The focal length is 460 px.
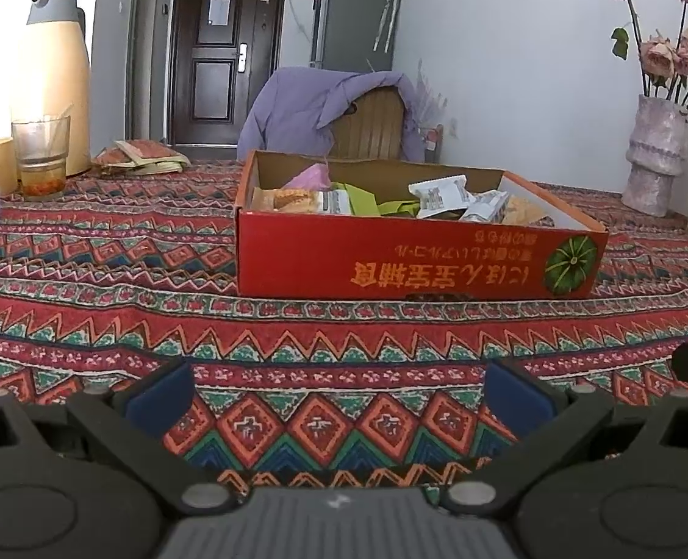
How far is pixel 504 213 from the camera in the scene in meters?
0.381

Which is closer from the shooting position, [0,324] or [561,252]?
[0,324]

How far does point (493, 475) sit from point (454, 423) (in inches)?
7.34

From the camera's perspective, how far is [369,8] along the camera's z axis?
109.77 inches

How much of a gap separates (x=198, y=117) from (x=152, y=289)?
4679mm

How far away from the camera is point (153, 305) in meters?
0.317

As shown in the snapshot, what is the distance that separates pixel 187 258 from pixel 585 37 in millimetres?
1308

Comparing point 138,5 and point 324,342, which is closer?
point 324,342

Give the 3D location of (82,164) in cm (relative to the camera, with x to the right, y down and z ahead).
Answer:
(-41.5, -17.6, 62.2)

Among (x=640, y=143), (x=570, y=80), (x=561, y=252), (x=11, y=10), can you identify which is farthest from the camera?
(x=11, y=10)

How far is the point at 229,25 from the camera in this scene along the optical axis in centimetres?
412.0

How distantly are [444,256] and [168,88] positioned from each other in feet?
15.581

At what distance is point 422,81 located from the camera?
8.020 ft

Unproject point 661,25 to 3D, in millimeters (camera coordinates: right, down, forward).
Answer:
(782, -604, 780)

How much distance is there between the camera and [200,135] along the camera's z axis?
4539 millimetres

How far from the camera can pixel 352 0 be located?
2.749 meters

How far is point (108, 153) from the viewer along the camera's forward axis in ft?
2.160

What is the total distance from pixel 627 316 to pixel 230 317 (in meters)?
0.355

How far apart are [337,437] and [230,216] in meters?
0.346

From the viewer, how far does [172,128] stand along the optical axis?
14.603 feet

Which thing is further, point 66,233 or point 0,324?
point 66,233

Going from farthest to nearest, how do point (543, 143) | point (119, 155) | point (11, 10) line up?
point (11, 10) > point (543, 143) > point (119, 155)

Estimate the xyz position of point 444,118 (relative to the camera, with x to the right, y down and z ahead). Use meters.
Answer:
(0.510, -0.809, 2.169)
